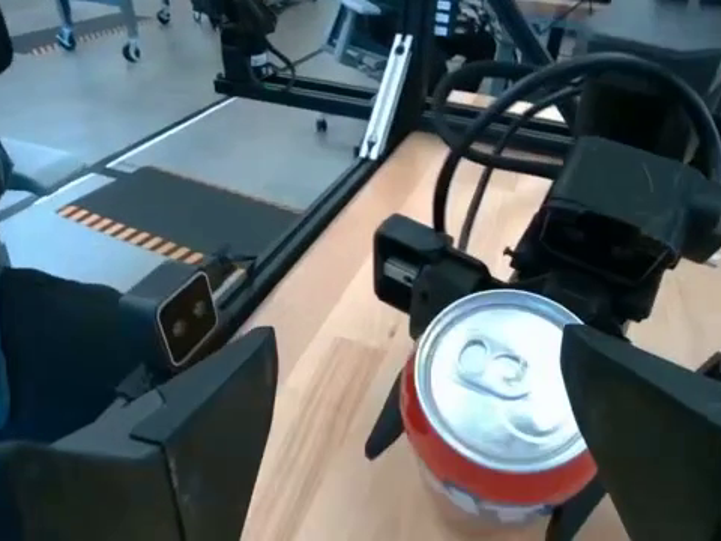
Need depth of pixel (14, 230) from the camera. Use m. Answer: ~1.712 m
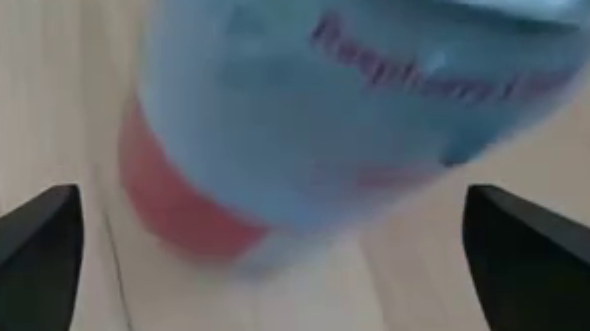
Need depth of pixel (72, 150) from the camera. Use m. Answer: ~0.162 m
